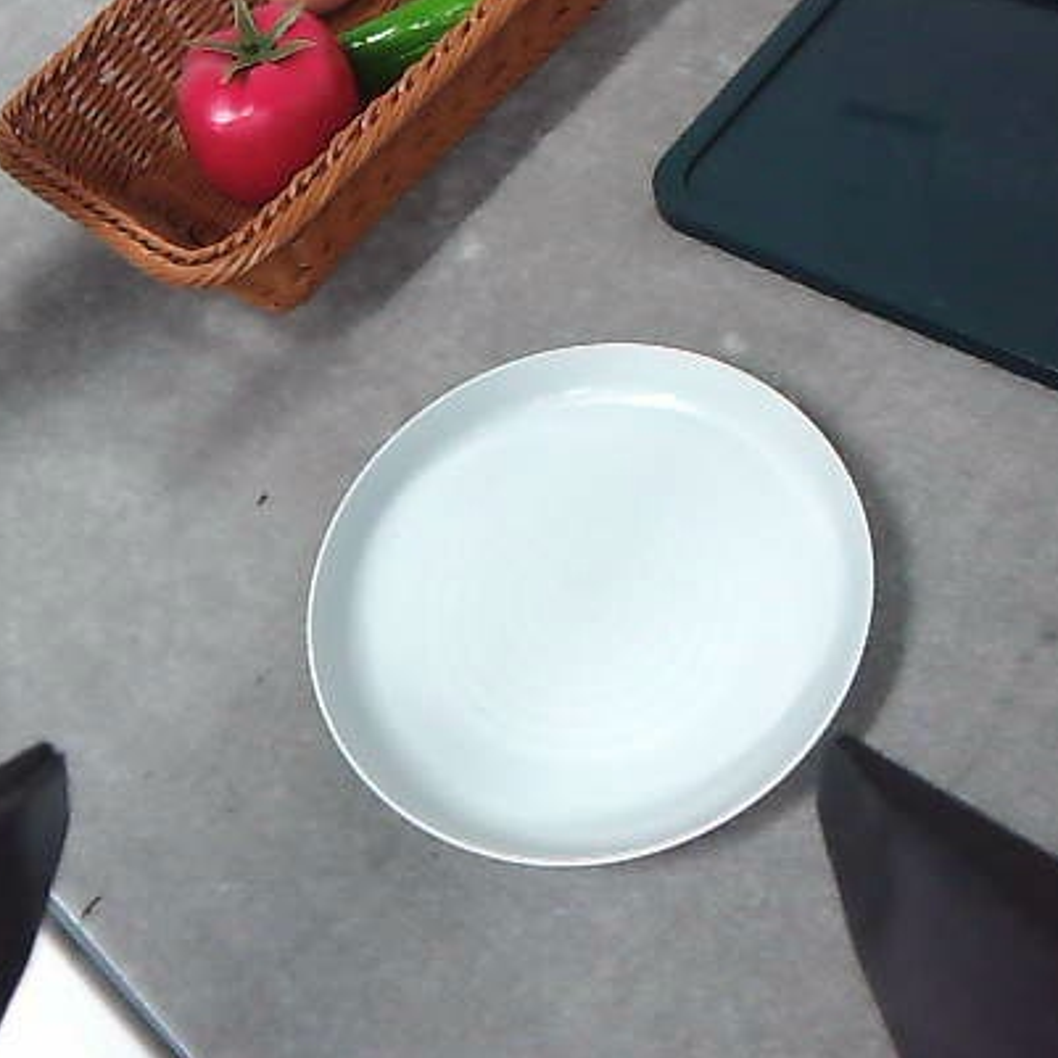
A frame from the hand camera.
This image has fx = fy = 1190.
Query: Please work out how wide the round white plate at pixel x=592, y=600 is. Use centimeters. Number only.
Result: 18.5
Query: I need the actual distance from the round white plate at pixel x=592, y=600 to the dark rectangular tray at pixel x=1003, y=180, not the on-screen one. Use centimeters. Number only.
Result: 21.2
